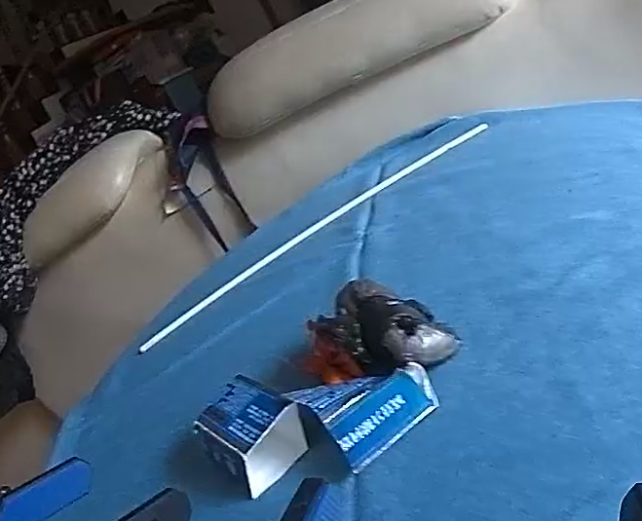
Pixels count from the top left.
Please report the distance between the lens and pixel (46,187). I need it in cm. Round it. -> About 110 cm from the camera.
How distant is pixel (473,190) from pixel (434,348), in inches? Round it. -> Approximately 12 in.
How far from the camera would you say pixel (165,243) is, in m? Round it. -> The camera is 1.08 m from pixel (165,243).
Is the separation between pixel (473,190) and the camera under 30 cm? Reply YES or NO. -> NO
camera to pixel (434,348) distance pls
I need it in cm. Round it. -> That's 41 cm.
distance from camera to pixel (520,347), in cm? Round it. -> 39 cm from the camera.
